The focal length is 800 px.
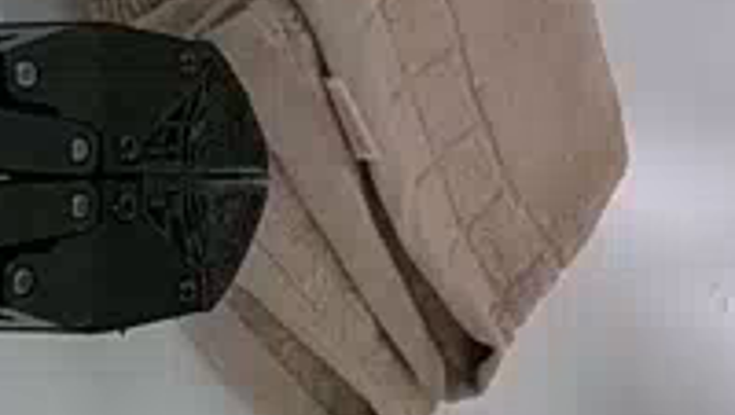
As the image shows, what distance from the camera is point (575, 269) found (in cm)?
42.1

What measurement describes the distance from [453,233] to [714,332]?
417 millimetres

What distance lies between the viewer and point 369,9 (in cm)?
23.9

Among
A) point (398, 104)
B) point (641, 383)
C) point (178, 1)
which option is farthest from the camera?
point (641, 383)

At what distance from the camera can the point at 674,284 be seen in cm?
53.1

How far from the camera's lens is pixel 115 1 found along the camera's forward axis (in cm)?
21.8

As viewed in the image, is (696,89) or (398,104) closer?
(398,104)

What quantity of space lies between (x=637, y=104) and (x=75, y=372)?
0.351 metres

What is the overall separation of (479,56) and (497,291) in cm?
8.7

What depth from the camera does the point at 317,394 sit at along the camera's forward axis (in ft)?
0.890

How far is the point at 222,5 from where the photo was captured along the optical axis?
21.8 cm

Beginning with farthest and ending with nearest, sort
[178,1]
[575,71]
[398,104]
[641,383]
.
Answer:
[641,383] > [575,71] > [398,104] > [178,1]

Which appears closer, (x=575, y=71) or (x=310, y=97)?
(x=310, y=97)

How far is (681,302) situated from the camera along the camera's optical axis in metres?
0.541

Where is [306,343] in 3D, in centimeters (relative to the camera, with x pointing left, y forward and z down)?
(1.7, 25.4, 4.1)

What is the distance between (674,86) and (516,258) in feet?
0.879

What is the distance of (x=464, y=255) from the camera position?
0.917 feet

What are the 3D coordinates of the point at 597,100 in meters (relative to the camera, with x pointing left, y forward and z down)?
(-0.100, 0.334, -0.046)

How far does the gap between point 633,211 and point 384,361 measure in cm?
26.1

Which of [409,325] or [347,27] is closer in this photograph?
[347,27]

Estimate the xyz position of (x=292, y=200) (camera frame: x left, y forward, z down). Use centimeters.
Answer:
(2.0, 24.0, -0.2)

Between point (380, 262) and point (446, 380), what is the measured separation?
0.058 m

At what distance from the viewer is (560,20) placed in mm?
309
